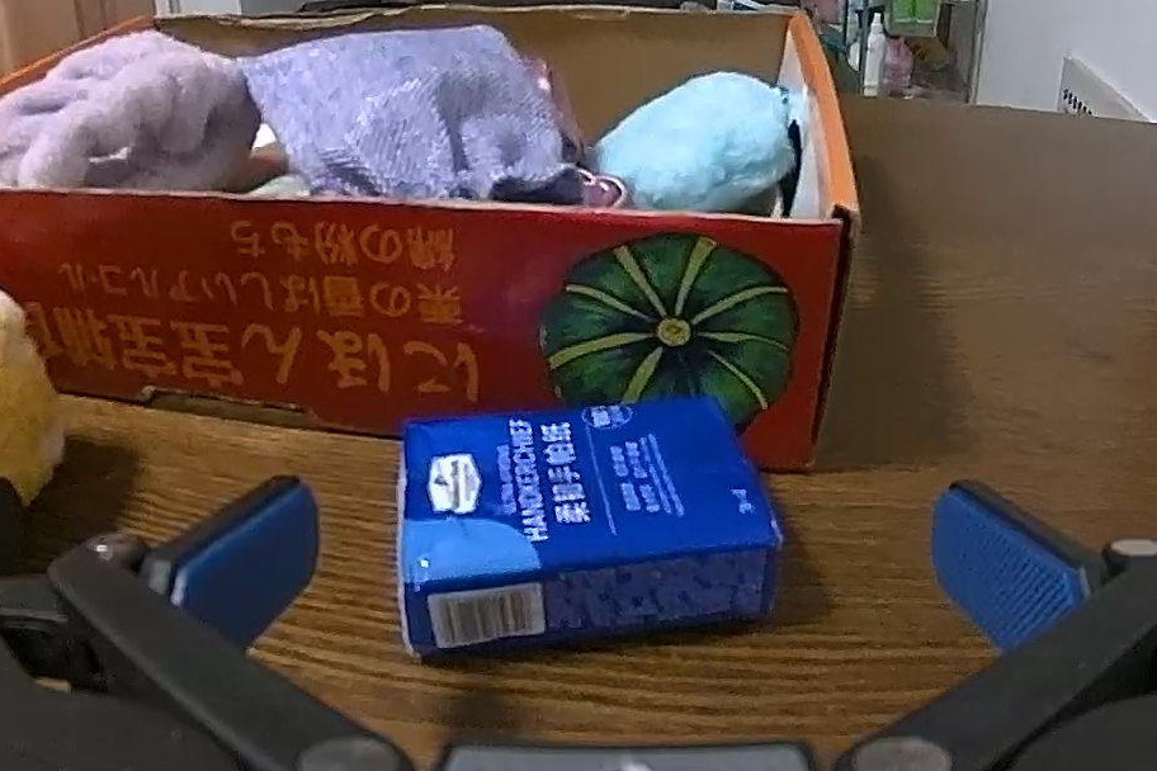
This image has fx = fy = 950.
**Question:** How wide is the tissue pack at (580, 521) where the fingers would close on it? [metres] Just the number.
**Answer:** 0.074

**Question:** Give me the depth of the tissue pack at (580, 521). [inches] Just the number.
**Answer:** 7.0

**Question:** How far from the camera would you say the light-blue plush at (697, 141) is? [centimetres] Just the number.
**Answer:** 32.6

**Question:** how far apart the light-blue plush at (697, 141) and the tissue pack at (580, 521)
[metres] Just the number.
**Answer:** 0.177

